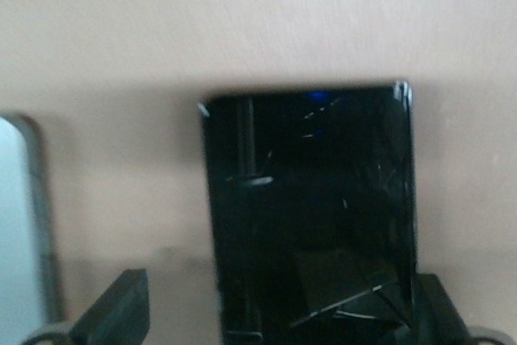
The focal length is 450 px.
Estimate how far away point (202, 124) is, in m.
0.158
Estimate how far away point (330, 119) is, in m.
0.155
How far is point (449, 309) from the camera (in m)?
0.123
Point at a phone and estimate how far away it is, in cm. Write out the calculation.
Position in the image: (311, 166)
Edges: (215, 252), (415, 238)
Size in the image = √((415 − 215)² + (252 − 238)²) = 200 px
Actual size ≈ 7.2 cm
Distance = focal length × actual size / size in the image = 450 × 7.2 / 200 = 16.2 cm
